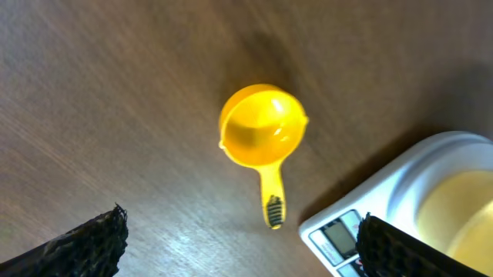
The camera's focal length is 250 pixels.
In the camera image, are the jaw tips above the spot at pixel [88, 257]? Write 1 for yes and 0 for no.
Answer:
1
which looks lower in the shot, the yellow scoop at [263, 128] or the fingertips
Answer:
the fingertips
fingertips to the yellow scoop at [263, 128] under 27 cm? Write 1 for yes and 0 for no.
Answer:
1
